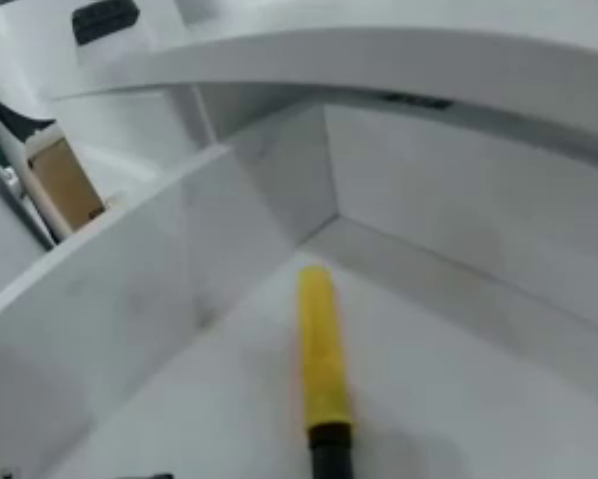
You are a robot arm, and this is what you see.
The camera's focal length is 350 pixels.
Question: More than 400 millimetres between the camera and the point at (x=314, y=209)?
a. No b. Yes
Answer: a

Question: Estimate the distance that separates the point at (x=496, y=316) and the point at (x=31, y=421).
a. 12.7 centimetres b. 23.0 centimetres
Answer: b

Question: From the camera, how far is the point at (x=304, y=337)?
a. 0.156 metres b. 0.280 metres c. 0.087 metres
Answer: a

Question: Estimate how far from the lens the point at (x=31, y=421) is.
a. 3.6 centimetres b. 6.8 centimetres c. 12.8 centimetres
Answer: c

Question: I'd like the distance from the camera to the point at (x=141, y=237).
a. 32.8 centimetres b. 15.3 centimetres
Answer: b

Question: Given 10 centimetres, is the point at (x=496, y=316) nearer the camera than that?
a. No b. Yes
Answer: a

